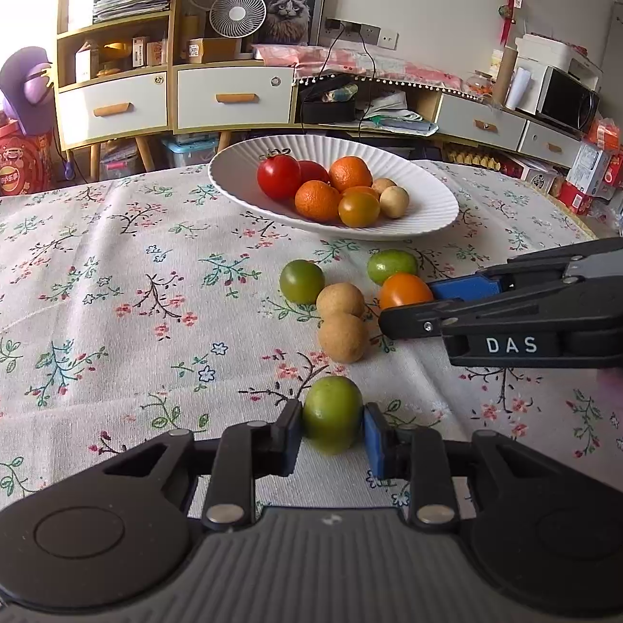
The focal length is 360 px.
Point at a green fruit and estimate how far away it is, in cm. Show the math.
Position in the image: (333, 420)
Endpoints: (333, 376), (333, 455)
Size in the image = 455 - 376 = 79 px
Actual size ≈ 3.3 cm
Distance = focal length * actual size / size in the image = 360 * 3.3 / 79 = 15.0 cm
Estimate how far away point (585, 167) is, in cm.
134.3
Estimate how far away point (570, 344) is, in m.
0.10
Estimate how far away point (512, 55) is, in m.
0.98
